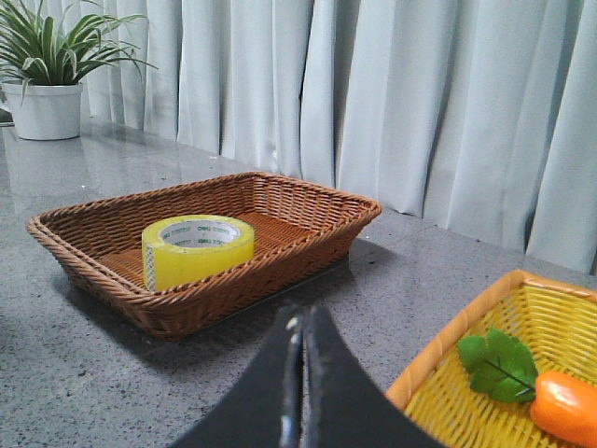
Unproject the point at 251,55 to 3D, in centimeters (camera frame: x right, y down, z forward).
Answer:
(-10.2, -31.8, 91.9)

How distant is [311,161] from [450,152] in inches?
10.65

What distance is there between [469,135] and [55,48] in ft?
3.049

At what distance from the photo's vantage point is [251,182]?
26.83 inches

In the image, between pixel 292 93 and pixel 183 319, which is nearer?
pixel 183 319

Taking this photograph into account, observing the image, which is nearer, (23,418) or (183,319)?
(23,418)

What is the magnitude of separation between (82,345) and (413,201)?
0.518 metres

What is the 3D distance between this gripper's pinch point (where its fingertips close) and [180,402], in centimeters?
24.9

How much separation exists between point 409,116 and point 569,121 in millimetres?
219

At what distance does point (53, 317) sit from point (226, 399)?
0.408 metres

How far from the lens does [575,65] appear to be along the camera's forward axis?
0.524 metres

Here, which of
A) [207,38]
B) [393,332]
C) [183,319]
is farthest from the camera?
[207,38]

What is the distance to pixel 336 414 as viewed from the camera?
0.069 metres

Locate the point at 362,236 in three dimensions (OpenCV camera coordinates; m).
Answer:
(0.085, 0.031, 0.644)

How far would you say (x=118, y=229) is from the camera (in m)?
0.533

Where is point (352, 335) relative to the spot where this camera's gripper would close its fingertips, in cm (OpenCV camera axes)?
(4.5, 7.8, 29.9)

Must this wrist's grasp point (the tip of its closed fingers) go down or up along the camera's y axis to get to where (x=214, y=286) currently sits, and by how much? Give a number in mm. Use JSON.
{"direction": "down", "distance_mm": 24}

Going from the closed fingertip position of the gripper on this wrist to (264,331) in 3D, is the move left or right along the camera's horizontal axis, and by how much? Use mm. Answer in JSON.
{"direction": "left", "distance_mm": 35}

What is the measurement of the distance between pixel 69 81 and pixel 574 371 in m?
1.143

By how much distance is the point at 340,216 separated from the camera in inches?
23.41

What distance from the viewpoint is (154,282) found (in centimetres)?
42.8

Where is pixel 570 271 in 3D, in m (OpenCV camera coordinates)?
(0.335, 0.071, 0.576)

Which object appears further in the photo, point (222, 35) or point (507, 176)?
point (222, 35)

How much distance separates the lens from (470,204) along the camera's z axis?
0.649 meters

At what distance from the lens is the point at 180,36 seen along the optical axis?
3.615 feet

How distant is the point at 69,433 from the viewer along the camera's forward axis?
296 millimetres

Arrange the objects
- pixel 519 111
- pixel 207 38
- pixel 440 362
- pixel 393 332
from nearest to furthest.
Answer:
pixel 440 362
pixel 393 332
pixel 519 111
pixel 207 38
